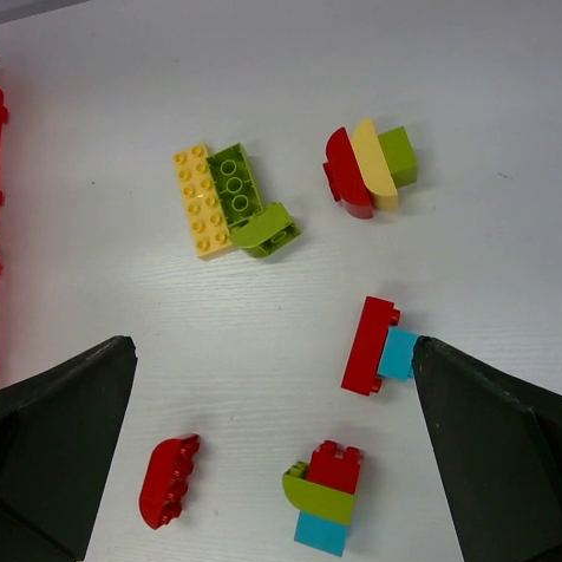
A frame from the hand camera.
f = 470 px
Estimate the physical length of the lime-green lego at (394, 142) from the picture. Use mm. It's about 39 mm long.
How long is the red lego at (171, 463) at its longest point in mm? It's 62 mm long.
Next: the red lego at (171, 463) or the yellow lego at (208, 224), which is closer to the camera? Should be the red lego.
How far into the scene is the lime-green lego at (394, 142), counting from the camera in mm? Roughly 322 mm from the viewpoint.
The lime-green lego at (394, 142): how wide in mm? 20 mm
